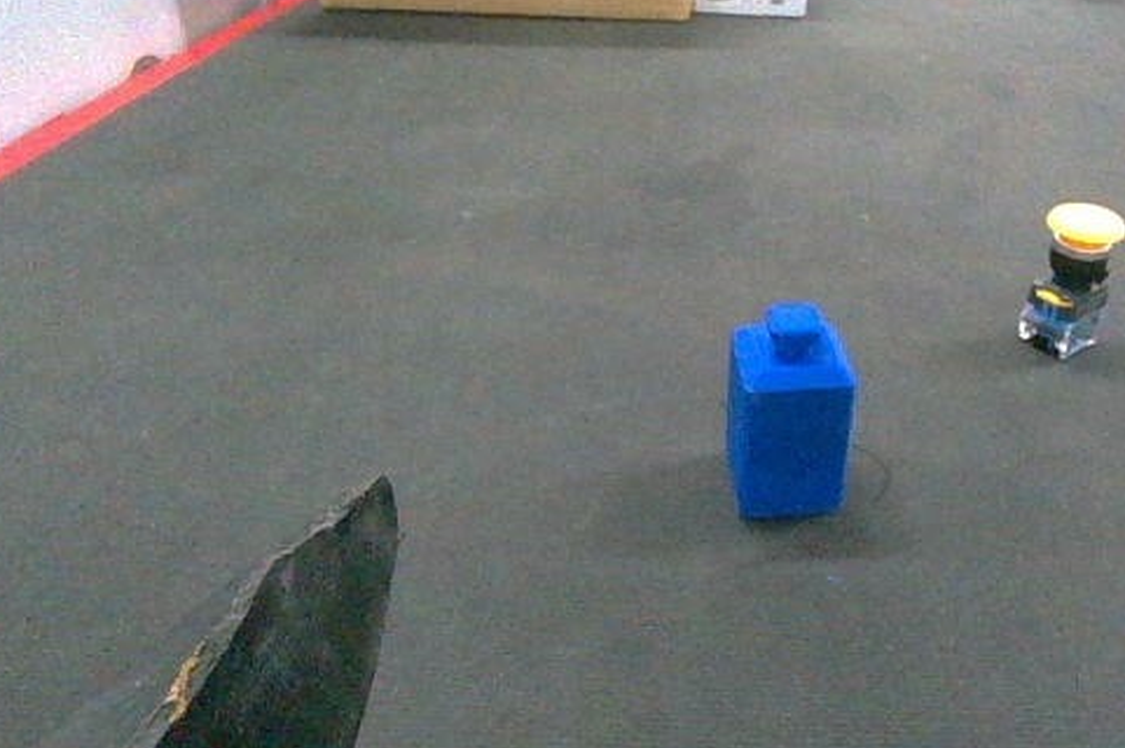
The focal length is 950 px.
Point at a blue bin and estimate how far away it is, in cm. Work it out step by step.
Pixel: (789, 368)
Edges: (791, 302), (791, 515)
Size in the image = 515 - 302 = 213 px
Physical size: about 9.3 cm
Depth = focal length * physical size / size in the image = 950 * 9.3 / 213 = 41.5 cm
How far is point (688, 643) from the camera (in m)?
0.35
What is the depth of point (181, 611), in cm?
36.4
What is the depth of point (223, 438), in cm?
45.5
